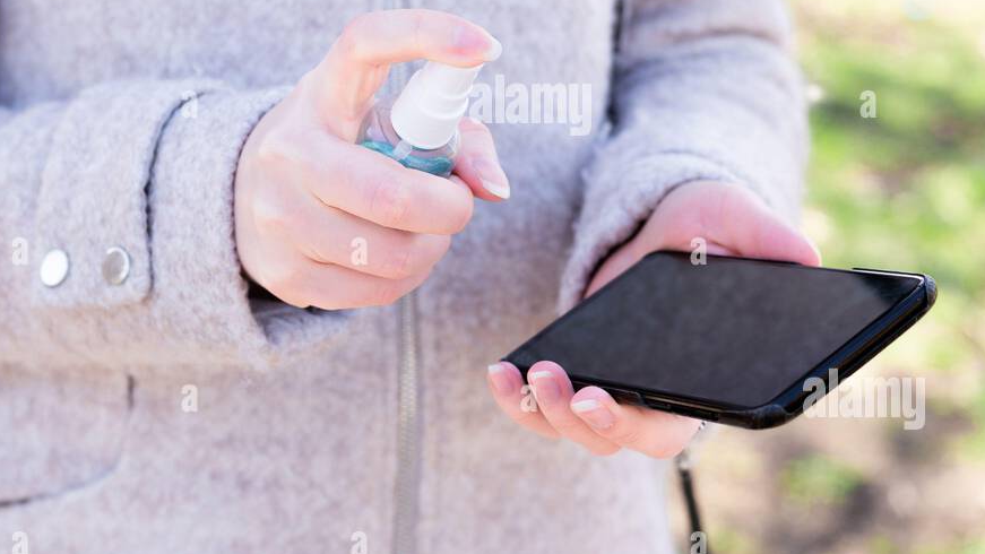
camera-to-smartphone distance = 761 mm
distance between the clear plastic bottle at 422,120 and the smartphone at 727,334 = 146 mm
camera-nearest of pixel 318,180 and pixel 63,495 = Pixel 318,180
